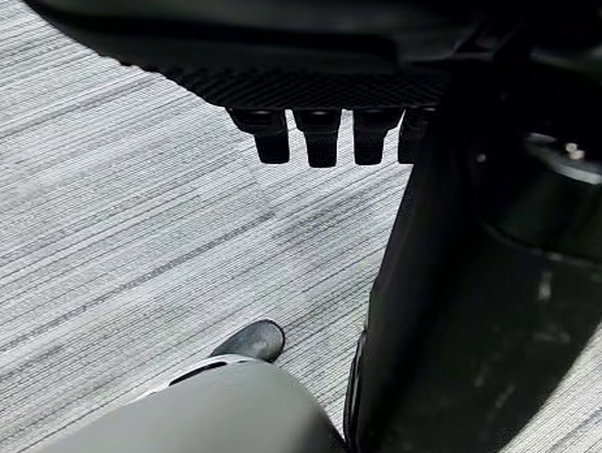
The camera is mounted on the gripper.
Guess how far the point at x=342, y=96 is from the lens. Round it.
8 cm, roughly.
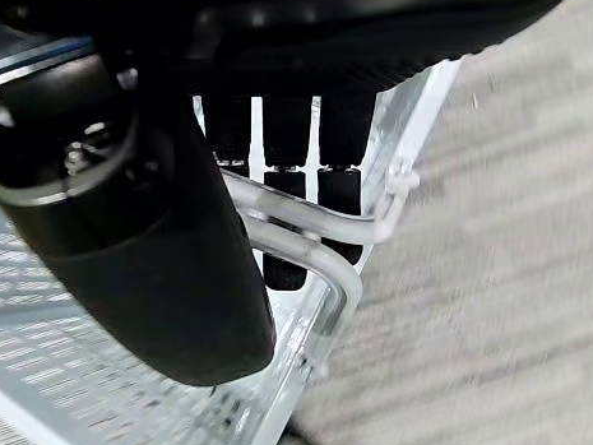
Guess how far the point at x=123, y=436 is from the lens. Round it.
24 cm, roughly.
